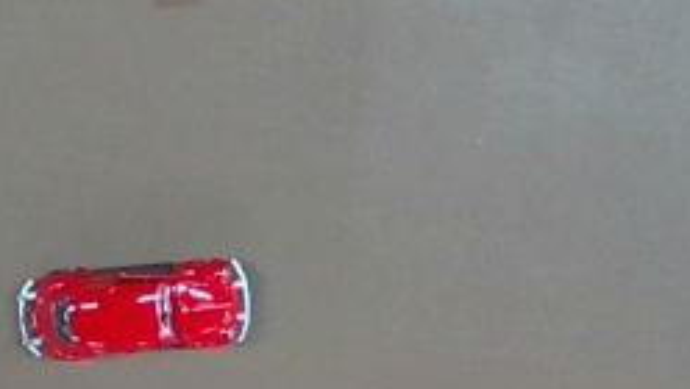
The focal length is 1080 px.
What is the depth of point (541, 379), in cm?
58.9
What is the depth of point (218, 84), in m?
0.56
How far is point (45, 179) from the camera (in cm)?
55.7
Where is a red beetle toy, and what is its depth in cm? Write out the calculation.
Position in the image: (137, 309)
Edges: (17, 320), (250, 300)
Span in the image = sqrt((250 - 17)**2 + (320 - 300)**2) = 234 px
Actual span ~ 12.1 cm
Distance from the camera = focal length * actual span / span in the image = 1080 * 12.1 / 234 = 55.8 cm
